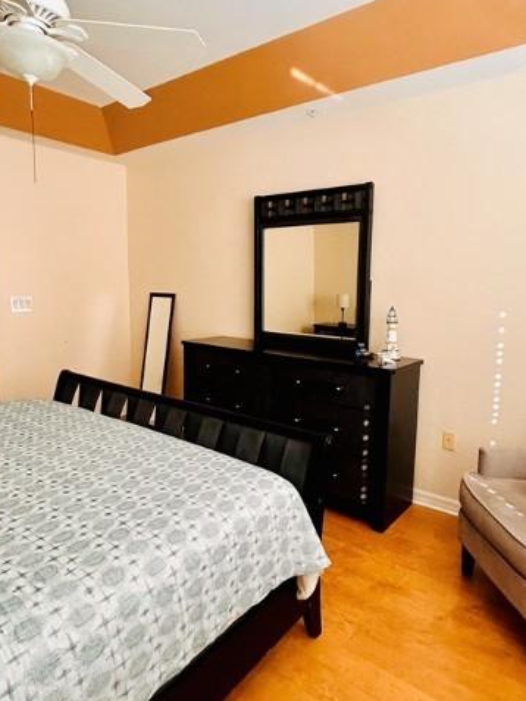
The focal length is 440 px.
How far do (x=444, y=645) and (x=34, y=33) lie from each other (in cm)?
258

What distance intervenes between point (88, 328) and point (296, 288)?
2.20 m

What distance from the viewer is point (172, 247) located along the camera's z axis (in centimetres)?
393

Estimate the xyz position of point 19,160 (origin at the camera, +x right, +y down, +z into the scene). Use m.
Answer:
(-1.86, -1.48, 3.53)

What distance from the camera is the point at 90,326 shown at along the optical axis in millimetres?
4213

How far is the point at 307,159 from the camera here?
2.91 m

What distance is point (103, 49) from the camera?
2.57 meters

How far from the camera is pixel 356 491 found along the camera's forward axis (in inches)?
96.4

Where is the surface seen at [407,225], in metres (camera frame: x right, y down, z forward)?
(0.87, -0.75, 2.54)

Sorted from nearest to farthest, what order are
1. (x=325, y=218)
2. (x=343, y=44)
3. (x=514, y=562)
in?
1. (x=514, y=562)
2. (x=343, y=44)
3. (x=325, y=218)

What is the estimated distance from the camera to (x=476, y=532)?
183cm

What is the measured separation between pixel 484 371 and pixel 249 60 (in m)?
2.22

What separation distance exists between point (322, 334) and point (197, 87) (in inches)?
70.3

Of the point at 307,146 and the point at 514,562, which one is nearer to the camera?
the point at 514,562

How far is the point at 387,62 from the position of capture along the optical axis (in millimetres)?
2172

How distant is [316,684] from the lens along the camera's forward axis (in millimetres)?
1520

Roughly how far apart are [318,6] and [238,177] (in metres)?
1.40

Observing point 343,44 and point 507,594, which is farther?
point 343,44

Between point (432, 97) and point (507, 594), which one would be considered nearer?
point (507, 594)

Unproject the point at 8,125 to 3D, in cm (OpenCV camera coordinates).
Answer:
(-176, -158, 320)

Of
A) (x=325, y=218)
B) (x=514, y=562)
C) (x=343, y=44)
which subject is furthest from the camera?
(x=325, y=218)

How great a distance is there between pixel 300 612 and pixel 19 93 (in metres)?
3.61

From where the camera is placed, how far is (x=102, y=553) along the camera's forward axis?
111 centimetres
